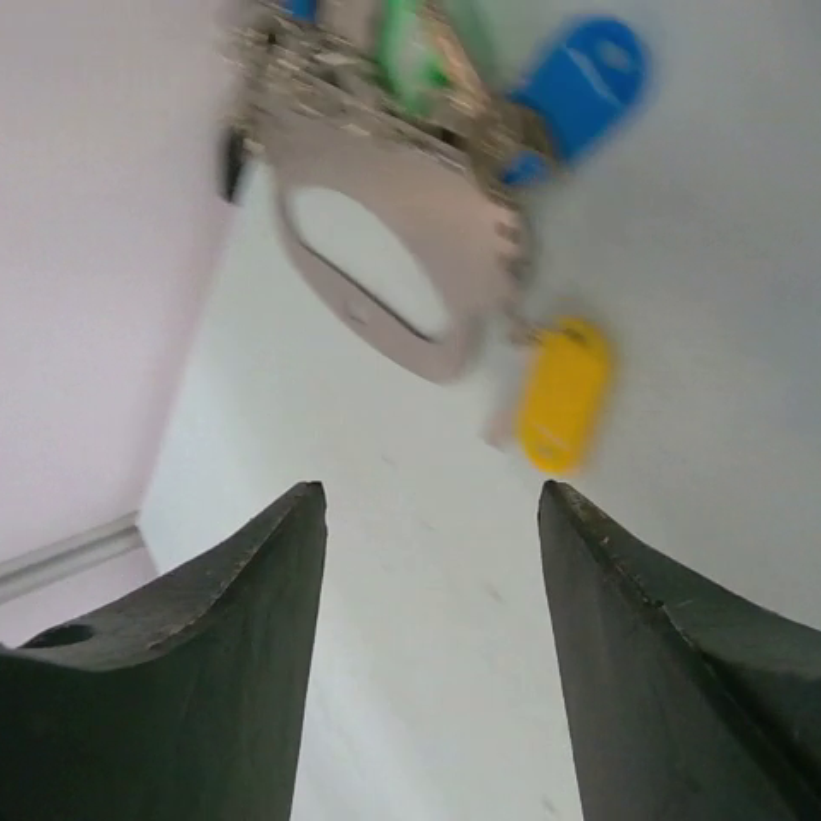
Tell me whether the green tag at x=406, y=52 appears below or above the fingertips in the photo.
above
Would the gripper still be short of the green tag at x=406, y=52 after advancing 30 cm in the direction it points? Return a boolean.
false
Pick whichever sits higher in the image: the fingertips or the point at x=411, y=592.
the fingertips
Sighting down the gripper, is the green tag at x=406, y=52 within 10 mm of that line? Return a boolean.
false
